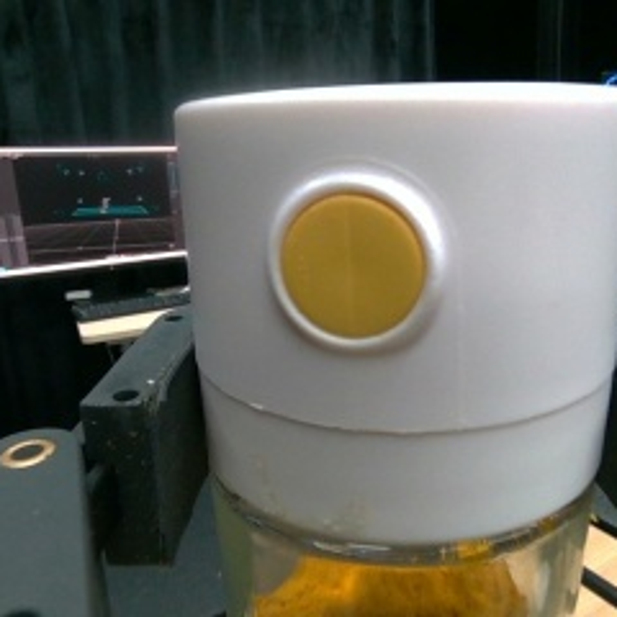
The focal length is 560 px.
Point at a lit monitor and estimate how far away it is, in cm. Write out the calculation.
Location: (78, 204)
Endpoints: (77, 148), (79, 269)
Span in pixels = √((79 - 77)² + (269 - 148)²) = 121 px
Physical span ≈ 33.2 cm
Distance = focal length × physical span / span in pixels = 560 × 33.2 / 121 = 153.7 cm
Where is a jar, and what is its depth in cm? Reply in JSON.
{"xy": [407, 320], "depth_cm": 5.9}
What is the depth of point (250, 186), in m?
0.06
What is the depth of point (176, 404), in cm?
7.8
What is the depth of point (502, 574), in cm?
7.0
